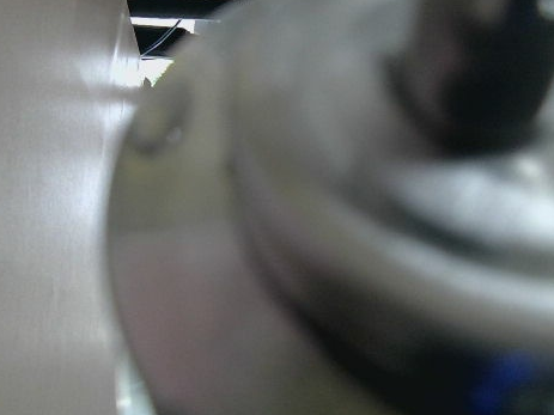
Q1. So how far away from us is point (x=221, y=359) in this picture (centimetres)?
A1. about 13.7 cm

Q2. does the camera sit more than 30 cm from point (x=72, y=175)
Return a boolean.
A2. true

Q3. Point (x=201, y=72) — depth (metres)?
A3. about 0.258 m

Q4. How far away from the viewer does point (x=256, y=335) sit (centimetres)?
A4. about 14.2 cm

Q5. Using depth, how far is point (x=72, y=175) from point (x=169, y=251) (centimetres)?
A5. about 48.4 cm

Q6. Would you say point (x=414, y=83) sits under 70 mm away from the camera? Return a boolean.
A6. false

